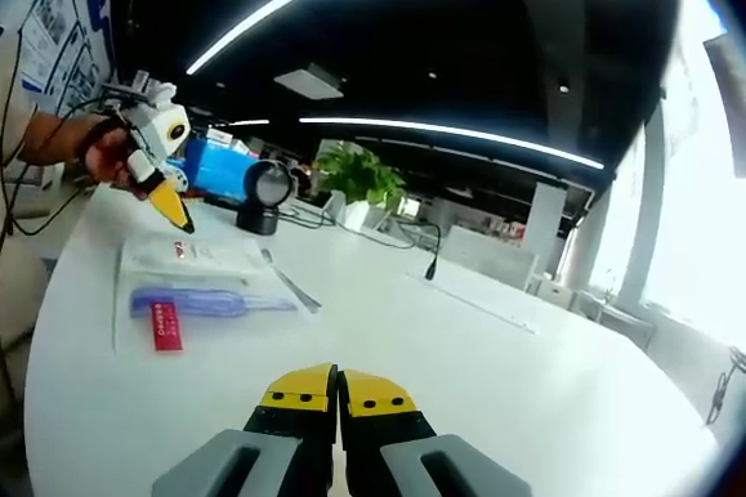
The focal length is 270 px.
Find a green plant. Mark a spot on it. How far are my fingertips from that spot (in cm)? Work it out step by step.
Where the fingertips would meet: pixel (372, 346), depth ≈ 12.8 cm
Green plant: pixel (357, 174), depth ≈ 96.4 cm
Ahead = object depth − fingertip depth = 96.4 − 12.8 = 83.6 cm
Right of the fingertips ≈ 1.7 cm
Down from the fingertips ≈ -27.3 cm
Distance = √(ahead² + right² + down²) = √(83.6² + 1.7² + (-27.3)²) = 88.0 cm
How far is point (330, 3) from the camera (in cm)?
209.8
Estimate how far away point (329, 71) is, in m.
3.637
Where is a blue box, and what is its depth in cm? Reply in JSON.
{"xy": [214, 168], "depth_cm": 70.8}
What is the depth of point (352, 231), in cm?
98.0
